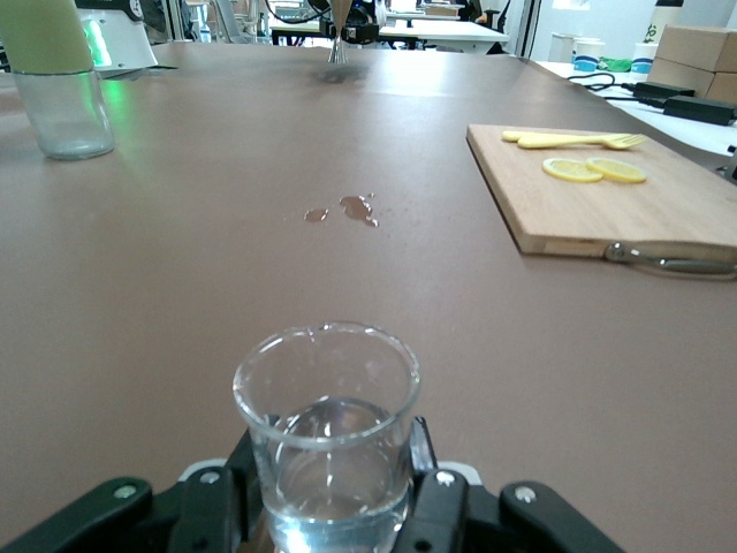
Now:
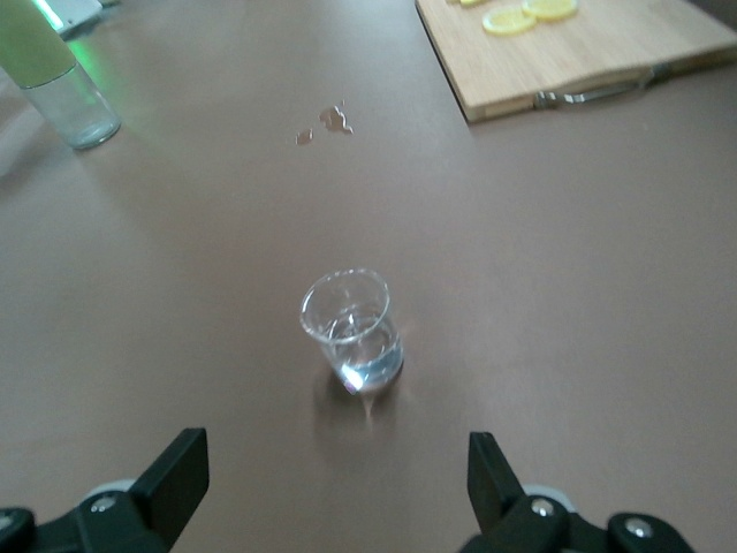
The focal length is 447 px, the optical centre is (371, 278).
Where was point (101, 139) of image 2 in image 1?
[83, 156]
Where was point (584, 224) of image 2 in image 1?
[699, 424]
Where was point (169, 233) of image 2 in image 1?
[97, 270]
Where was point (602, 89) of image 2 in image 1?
[688, 260]
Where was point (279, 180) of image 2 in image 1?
[269, 250]
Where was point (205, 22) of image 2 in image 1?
[249, 99]
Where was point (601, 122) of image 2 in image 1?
[692, 296]
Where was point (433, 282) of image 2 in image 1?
[461, 454]
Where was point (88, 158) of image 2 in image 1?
[55, 168]
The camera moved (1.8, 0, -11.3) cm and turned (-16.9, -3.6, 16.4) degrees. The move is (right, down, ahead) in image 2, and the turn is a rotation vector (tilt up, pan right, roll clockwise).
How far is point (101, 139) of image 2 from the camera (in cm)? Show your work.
Same point in image 1: (83, 156)
Lens distortion: small
With the camera's turn undone = (83, 156) rotated by (16.9, 3.6, -16.4) degrees = (51, 102)
Shift in x = 51 - 101 = -50 px
Pixels from centre = 51 - 371 = -320 px
Depth = (focal length · move right - pixels from centre · move ahead) / shift = (447 · 1.8 - (-320) · (-11.3)) / (-50) = (804.6 - 3616) / (-50) = -2811.4 / (-50) = 56.2 cm
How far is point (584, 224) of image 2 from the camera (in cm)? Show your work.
Same point in image 1: (699, 424)
Lens distortion: small
With the camera's turn undone = (699, 424) rotated by (16.9, 3.6, -16.4) degrees = (747, 189)
Shift in x = 747 - 584 = 163 px
Pixels from centre = 747 - 371 = 376 px
Depth = (focal length · move right - pixels from centre · move ahead) / shift = (447 · 1.8 - 376 · (-11.3)) / 163 = (804.6 - (-4248.8)) / 163 = 5053.4 / 163 = 31.0 cm
